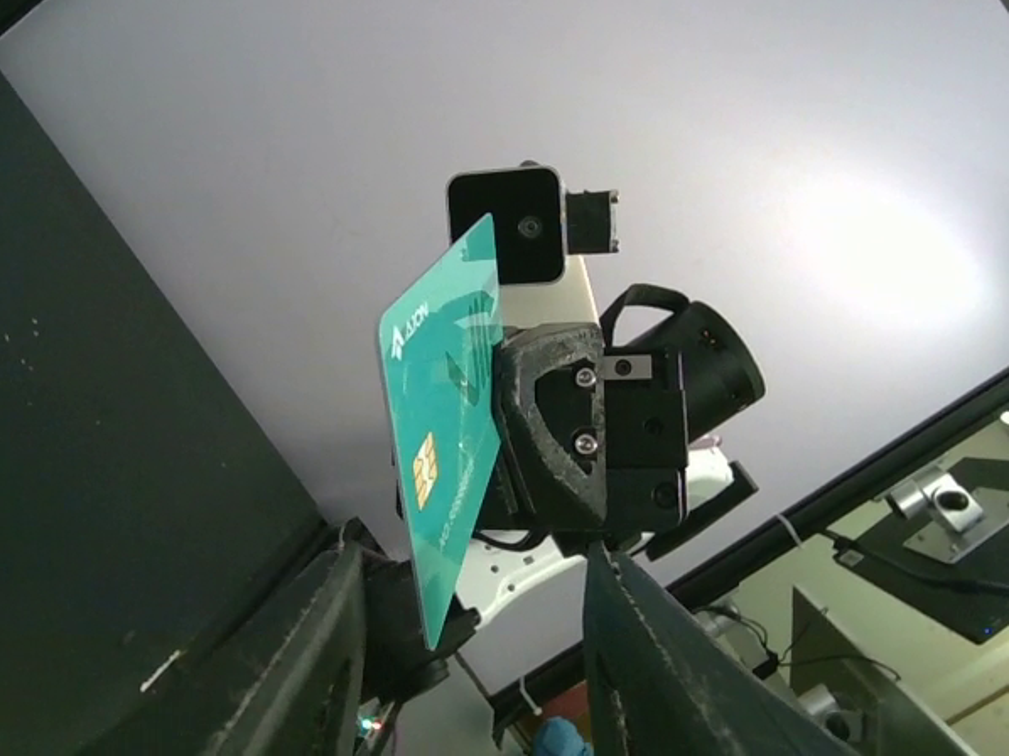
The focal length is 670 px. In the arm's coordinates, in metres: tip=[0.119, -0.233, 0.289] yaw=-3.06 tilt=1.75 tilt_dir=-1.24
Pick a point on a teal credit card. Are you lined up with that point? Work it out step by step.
Teal credit card: at (441, 333)
Going straight down, the gripper lands at: (440, 608)
Error right in the image ≈ -0.032 m
Error up in the image ≈ 0.017 m
Image right, in the arm's axes = (cos(yaw), sin(yaw)) = (cos(-3.06), sin(-3.06)) = (-0.997, -0.082)
Image up, in the arm's axes = (-sin(yaw), cos(yaw)) = (0.082, -0.997)
Move = error right * image right + error up * image up = -0.032 * (-0.997, -0.082) + 0.017 * (0.082, -0.997) = (0.033, -0.014) m
Target = tip + move = (0.119, -0.233) + (0.033, -0.014) = (0.152, -0.247) m
Length of the move = sqrt(0.033^2 + (-0.014)^2) = 0.036 m
Lined up (within 0.02 m)? 0.036 >= 0.02, so no
